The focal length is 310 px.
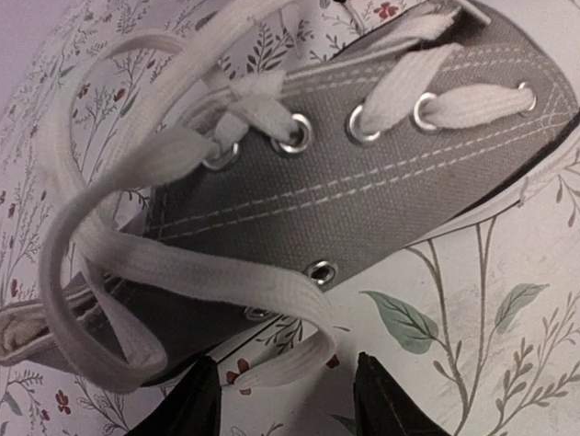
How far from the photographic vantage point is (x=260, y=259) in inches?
2.81

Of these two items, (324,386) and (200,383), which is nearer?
(200,383)

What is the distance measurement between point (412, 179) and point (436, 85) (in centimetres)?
2.3

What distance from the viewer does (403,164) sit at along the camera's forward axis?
0.066 meters

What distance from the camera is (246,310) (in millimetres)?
74

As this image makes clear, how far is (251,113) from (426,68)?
0.132 ft

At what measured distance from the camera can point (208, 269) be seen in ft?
0.209

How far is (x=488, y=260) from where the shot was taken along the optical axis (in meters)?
0.098

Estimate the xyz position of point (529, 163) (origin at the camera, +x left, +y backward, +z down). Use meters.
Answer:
(-0.067, -0.069, -0.015)

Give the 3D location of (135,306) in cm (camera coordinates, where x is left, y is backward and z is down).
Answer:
(3.8, -6.9, 2.2)

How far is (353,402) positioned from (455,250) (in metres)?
0.067

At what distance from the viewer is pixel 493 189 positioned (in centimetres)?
7.1

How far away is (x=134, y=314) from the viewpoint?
0.070 metres

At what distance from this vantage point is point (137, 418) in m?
0.121

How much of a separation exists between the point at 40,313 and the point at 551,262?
0.171m

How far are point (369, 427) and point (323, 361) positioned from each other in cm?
3.2

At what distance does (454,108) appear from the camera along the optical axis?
61 mm

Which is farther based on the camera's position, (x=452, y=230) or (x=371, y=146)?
(x=452, y=230)

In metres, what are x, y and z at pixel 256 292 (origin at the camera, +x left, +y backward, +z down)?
(0.007, -0.065, 0.016)

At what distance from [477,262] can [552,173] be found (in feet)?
0.168
